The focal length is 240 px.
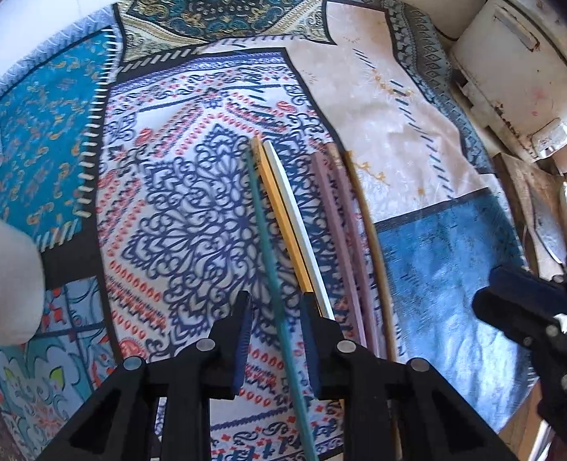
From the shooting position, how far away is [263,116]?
0.545ft

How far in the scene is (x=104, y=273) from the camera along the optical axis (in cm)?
11.5

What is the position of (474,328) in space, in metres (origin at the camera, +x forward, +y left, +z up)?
(0.150, -0.166, -0.082)

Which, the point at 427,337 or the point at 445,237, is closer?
the point at 427,337

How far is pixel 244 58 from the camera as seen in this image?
18.7cm

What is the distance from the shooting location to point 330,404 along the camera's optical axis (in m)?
0.116

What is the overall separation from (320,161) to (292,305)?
92 millimetres

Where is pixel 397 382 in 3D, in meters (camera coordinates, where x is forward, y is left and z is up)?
(0.060, -0.037, -0.048)

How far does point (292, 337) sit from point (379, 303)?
5.8cm

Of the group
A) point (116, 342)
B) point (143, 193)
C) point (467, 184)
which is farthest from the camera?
point (467, 184)

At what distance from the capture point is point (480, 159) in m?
0.203

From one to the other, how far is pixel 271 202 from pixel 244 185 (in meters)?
0.021

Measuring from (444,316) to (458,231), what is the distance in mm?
75

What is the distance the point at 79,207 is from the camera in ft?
0.398

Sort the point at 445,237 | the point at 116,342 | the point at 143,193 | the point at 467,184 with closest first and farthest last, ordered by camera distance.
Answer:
the point at 116,342, the point at 143,193, the point at 445,237, the point at 467,184

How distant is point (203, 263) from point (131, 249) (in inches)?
1.79

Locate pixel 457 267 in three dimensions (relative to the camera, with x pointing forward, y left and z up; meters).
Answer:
(0.162, -0.143, -0.028)

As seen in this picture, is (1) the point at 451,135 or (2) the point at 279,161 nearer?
(2) the point at 279,161

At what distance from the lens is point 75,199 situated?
0.122 m

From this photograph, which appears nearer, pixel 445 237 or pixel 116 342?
pixel 116 342

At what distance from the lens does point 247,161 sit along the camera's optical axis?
0.501 ft

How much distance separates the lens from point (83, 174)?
12.8 centimetres

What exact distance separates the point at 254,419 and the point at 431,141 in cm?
26.6
